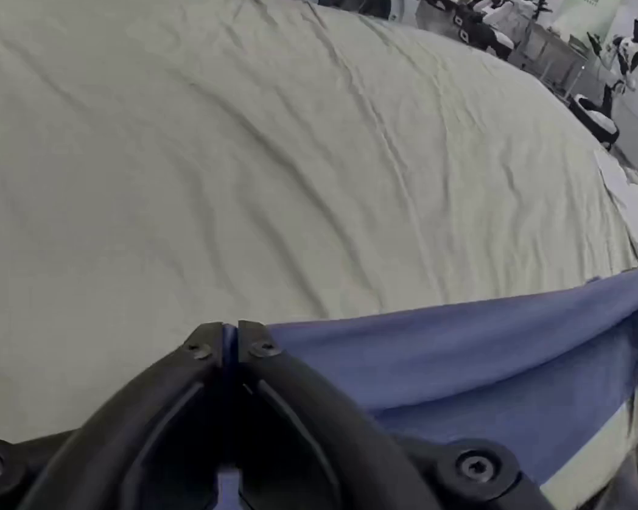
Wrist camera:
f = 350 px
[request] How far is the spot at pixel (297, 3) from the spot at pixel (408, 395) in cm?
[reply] 90.3 centimeters.
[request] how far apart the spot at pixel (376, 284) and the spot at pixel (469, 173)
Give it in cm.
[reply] 26.6 centimeters.
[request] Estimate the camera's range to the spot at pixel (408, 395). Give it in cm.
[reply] 17.5 centimeters.
